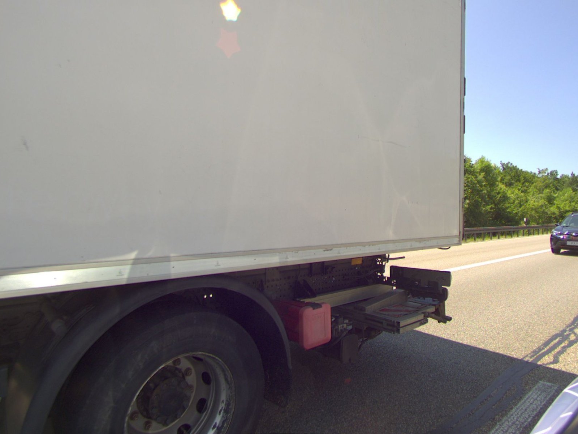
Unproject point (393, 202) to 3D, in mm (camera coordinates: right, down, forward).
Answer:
(848, -112, 2907)

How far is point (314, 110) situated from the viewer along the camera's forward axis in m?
2.14

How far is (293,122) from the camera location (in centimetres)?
220

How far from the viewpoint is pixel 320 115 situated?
222 cm

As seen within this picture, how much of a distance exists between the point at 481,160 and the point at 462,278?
37764mm

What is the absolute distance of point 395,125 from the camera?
9.57ft

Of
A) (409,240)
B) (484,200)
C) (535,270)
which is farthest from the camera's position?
(484,200)

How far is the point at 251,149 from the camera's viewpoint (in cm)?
187

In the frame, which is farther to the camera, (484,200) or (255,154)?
(484,200)

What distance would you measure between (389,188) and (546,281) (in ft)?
24.7

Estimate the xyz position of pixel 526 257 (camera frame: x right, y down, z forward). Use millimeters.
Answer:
(8396, 1362, 12710)

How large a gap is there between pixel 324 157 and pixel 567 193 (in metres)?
89.8

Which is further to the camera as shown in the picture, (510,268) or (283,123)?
(510,268)

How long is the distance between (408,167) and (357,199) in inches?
28.4

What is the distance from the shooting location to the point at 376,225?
274 centimetres

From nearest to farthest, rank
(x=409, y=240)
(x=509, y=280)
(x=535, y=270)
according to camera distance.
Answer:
(x=409, y=240) < (x=509, y=280) < (x=535, y=270)

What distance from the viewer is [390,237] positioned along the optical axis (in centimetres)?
282

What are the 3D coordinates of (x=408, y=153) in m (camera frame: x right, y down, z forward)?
(1.02, -0.52, 3.04)

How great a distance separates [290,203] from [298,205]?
0.41 ft

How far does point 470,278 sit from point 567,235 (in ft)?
28.8

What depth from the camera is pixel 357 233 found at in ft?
8.49

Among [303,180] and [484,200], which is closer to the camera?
[303,180]

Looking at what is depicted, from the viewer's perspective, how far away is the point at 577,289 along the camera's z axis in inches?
290
